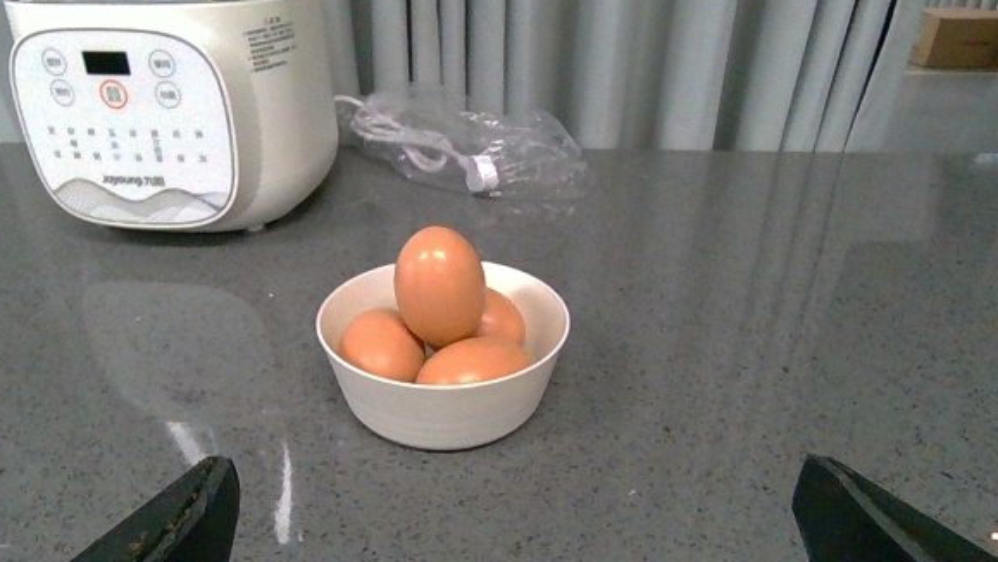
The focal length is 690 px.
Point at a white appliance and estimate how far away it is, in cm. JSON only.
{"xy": [155, 92], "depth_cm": 43.5}
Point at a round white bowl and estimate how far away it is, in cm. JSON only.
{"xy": [443, 407], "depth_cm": 28.5}
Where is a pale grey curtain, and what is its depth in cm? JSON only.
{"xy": [671, 21], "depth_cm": 67.8}
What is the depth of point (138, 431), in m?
0.324
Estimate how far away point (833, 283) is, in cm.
45.4
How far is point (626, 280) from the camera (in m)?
0.461
